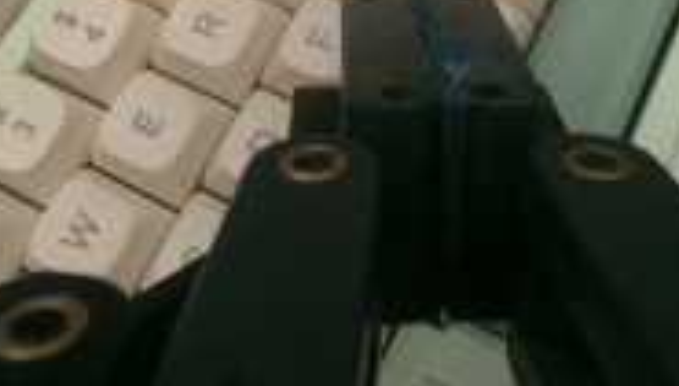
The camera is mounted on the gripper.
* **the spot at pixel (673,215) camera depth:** 7.0 cm
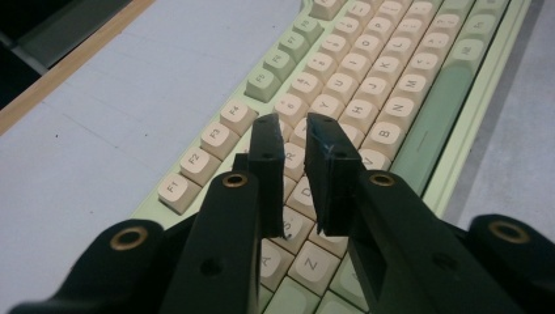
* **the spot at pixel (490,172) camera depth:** 15.3 cm
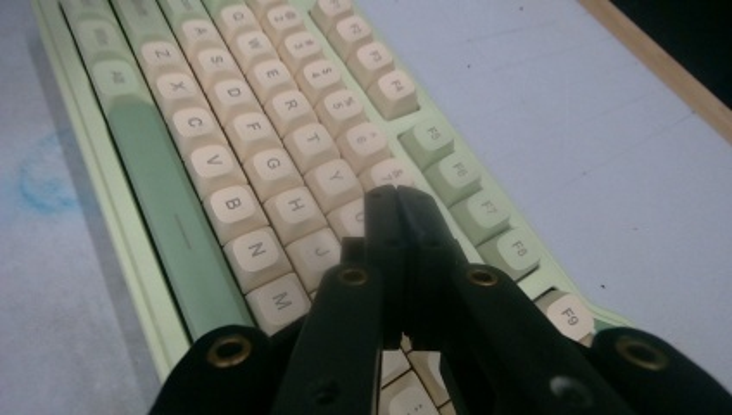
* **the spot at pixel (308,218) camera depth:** 13.2 cm
